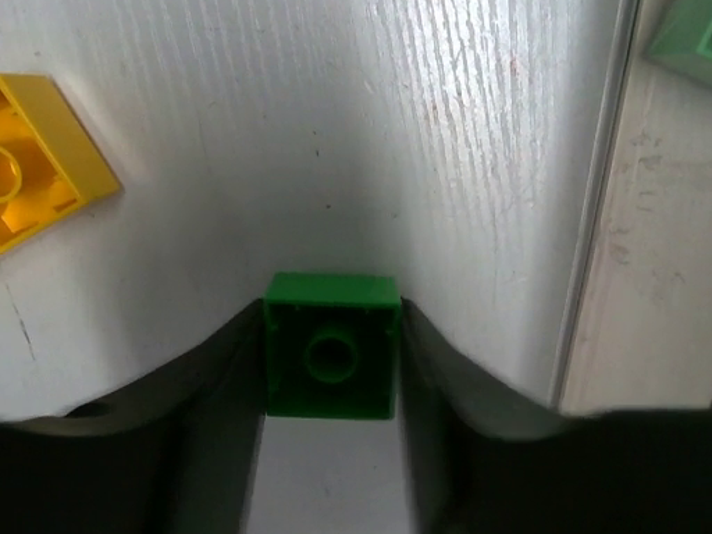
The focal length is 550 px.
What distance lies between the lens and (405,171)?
13.8 cm

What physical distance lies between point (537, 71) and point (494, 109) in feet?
0.044

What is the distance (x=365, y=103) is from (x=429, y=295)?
0.175 ft

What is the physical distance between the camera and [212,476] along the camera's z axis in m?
0.085

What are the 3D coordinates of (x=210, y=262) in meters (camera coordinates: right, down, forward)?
(-0.039, -0.001, 0.146)

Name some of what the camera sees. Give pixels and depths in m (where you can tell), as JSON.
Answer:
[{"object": "white table", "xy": [259, 77], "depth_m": 0.131}, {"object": "clear containers", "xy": [669, 259]}, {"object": "small green brick", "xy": [330, 344], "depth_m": 0.133}]

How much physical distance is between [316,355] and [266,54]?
0.241 feet

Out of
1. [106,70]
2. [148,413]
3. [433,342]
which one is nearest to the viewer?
[148,413]

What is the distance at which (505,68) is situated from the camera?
0.130m

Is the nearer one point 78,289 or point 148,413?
point 148,413

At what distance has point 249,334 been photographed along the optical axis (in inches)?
4.60

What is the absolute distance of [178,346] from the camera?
0.154 m

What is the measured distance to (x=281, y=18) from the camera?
0.416ft

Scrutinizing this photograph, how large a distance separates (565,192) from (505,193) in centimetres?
1.6

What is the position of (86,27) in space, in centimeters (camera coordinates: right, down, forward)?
(-6.4, -5.7, 12.7)

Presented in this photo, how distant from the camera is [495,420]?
2.81 inches

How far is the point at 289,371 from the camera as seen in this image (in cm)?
13.5
